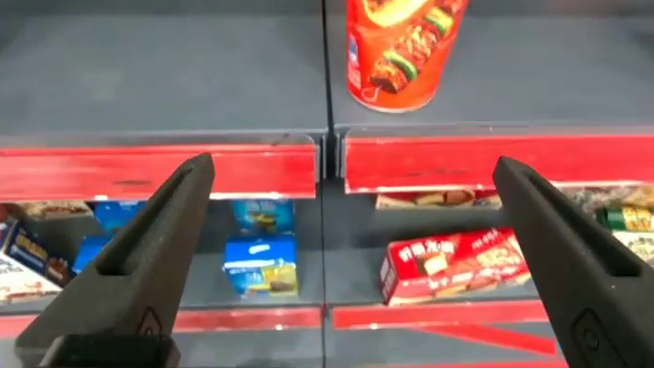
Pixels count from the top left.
1. Tell me how far it is between the spot at pixel (448, 11) and the red can at (405, 38).
A) 5.2cm
B) 2.6cm
C) 20.7cm
D) 10.3cm
B
2. What is the depth separation between the spot at pixel (448, 11) and the spot at pixel (496, 257), the farther of the two?
A) 58.4cm
B) 13.6cm
C) 6.5cm
D) 28.1cm
D
3. Need depth of the red can at (405, 38) from the camera.
A) 9.5cm
B) 20.0cm
C) 4.5cm
B
4. Need depth of the spot at pixel (342, 229) from the camera.
A) 124.9cm
B) 57.0cm
C) 26.0cm
B
5. Please identify which of the spot at pixel (631, 176) and the spot at pixel (94, 301) is nearest the camera.
A) the spot at pixel (631, 176)
B) the spot at pixel (94, 301)
B
6. How far from the camera would you say the spot at pixel (157, 46) is?
A) 29.2cm
B) 47.9cm
A
7. dist the spot at pixel (94, 301) to the spot at pixel (496, 257)?
A) 11.1cm
B) 48.7cm
C) 23.2cm
B
8. How far into the scene is the spot at pixel (246, 135), counting from the camera?
A) 14.6cm
B) 24.1cm
B
